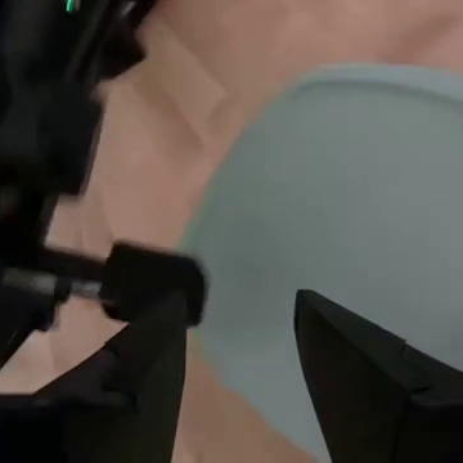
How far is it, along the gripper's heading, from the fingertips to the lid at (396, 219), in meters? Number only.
0.125
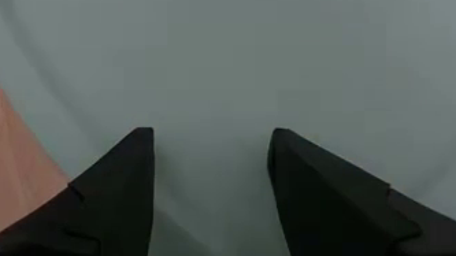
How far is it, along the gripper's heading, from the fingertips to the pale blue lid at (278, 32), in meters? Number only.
0.048
